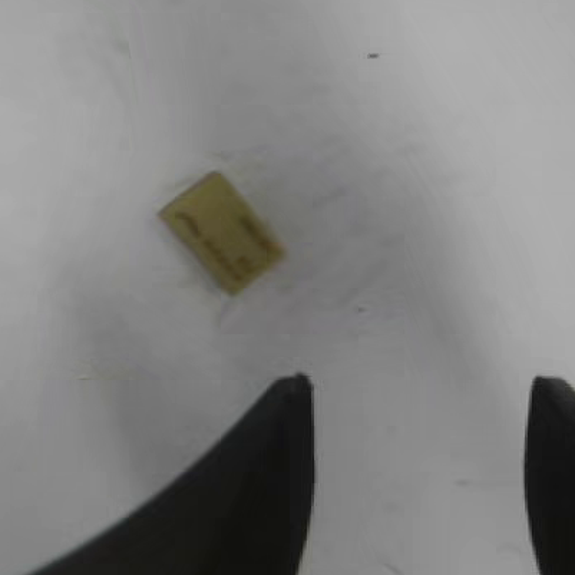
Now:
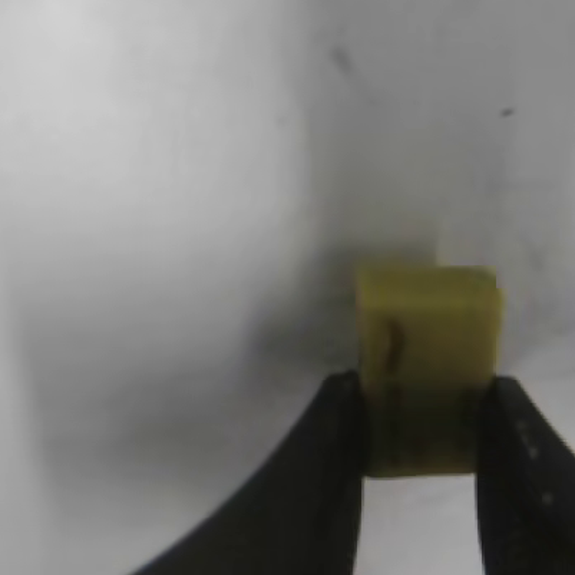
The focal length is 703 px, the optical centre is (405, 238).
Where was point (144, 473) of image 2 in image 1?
[121, 316]
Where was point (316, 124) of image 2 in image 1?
[163, 51]
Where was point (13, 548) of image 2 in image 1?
[45, 399]
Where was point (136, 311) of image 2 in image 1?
[89, 195]
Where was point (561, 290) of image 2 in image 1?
[344, 125]
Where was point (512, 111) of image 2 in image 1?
[272, 20]
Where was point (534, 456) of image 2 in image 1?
on the gripper
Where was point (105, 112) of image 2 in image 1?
[43, 71]
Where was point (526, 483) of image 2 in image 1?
on the gripper
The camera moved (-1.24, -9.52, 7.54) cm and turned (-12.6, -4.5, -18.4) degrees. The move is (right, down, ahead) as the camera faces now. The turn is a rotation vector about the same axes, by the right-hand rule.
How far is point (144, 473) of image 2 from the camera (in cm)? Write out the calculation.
Match in image 1: (121, 316)
Lens distortion: small
Corrected for the turn = (121, 316) rotated by (12.6, 4.5, 18.4) degrees = (194, 79)
Disparity in y = 79 - 473 = -394 px
Pixels from centre = 79 - 238 = -159 px
Depth = (focal length × move down - pixels from centre × move ahead) / disparity = (703 × (-9.52) - (-159) × 7.54) / (-394) = (-6692.56 - (-1198.86)) / (-394) = -5493.7 / (-394) = 13.9 cm
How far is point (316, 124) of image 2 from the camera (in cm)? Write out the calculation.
Match in image 1: (163, 51)
Lens distortion: small
Corrected for the turn = (163, 51) rotated by (12.6, 4.5, 18.4) degrees = (304, -185)
Disparity in y = -185 - 124 = -309 px
Pixels from centre = -185 - 238 = -423 px
Depth = (focal length × move down - pixels from centre × move ahead) / disparity = (703 × (-9.52) - (-423) × 7.54) / (-309) = (-6692.56 - (-3189.42)) / (-309) = -3503.14 / (-309) = 11.3 cm
